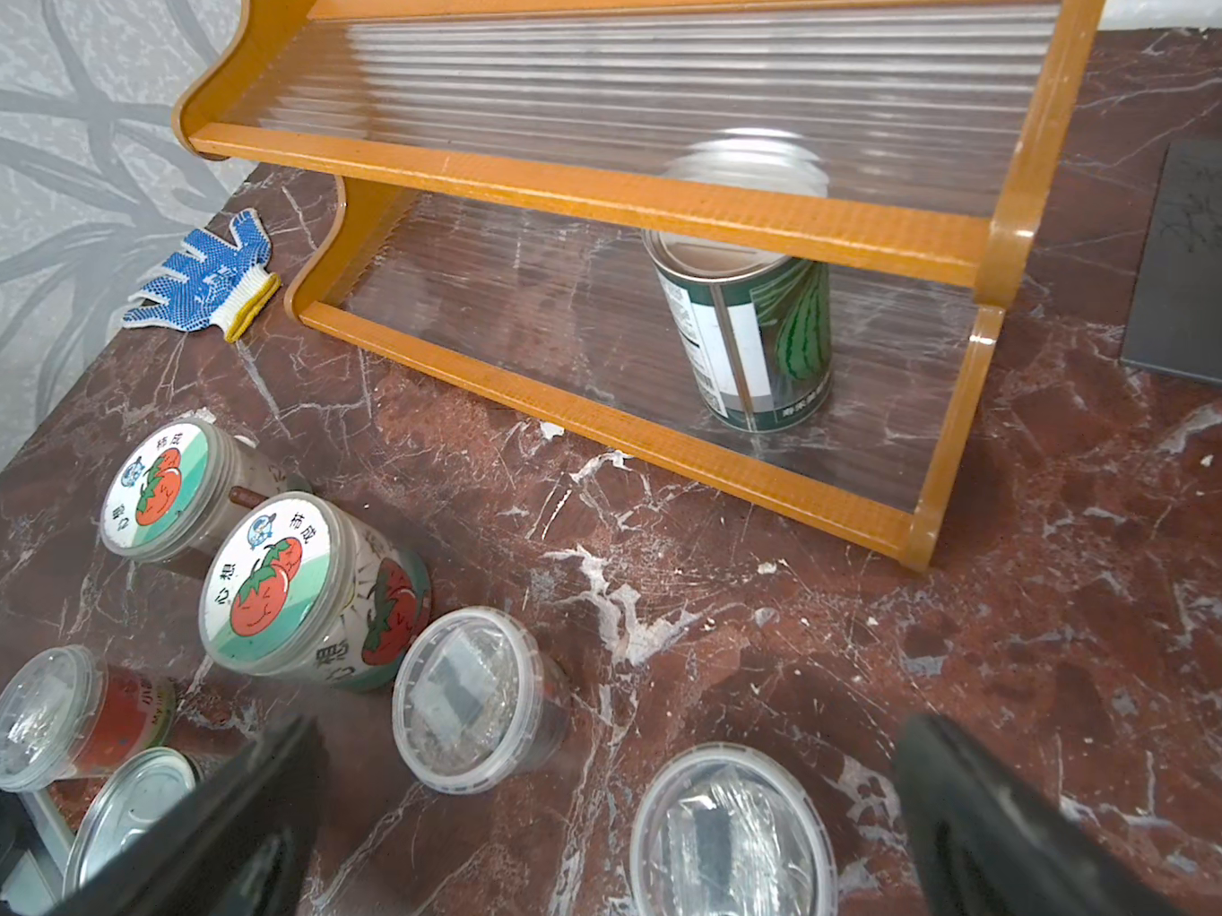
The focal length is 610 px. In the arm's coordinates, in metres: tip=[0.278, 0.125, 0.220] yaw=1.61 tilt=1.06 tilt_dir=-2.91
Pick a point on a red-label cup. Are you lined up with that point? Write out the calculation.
Red-label cup: pixel (46, 712)
Going straight down, the gripper lands at: (750, 777)
Offset right in the image ≈ -0.390 m
Offset up in the image ≈ 0.031 m
Image right, in the arm's axes = (cos(yaw), sin(yaw)) = (cos(1.61), sin(1.61)) = (-0.039, 0.999)
Image up, in the arm's axes = (-sin(yaw), cos(yaw)) = (-0.999, -0.039)
Move = offset right × image right + offset up × image up = -0.390 × (-0.039, 0.999) + 0.031 × (-0.999, -0.039) = (-0.016, -0.391) m
Goal = tip + move = (0.278, 0.125) + (-0.016, -0.391) = (0.262, -0.266) m
Length of the move = √((-0.016)² + (-0.391)²) = 0.391 m
Lined up (within 0.02 m)? 0.391 ≥ 0.02, so no
